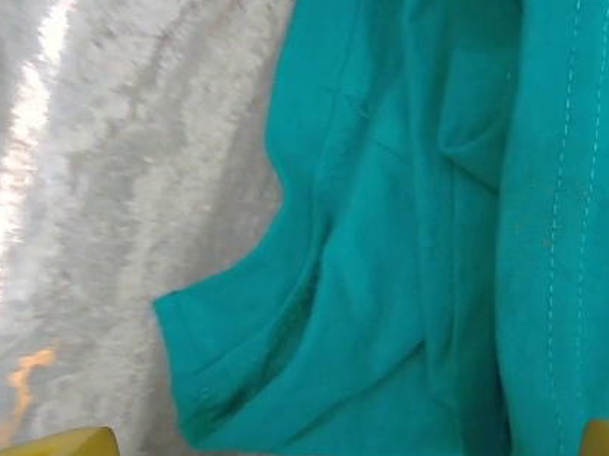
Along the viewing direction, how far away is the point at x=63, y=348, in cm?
13.1 centimeters
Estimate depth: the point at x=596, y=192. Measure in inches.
4.4 inches
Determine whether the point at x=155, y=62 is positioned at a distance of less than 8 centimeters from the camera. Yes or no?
No
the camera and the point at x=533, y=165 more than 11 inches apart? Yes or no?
No
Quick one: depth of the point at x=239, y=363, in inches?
5.0 inches
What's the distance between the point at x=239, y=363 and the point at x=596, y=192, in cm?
8.3 centimeters
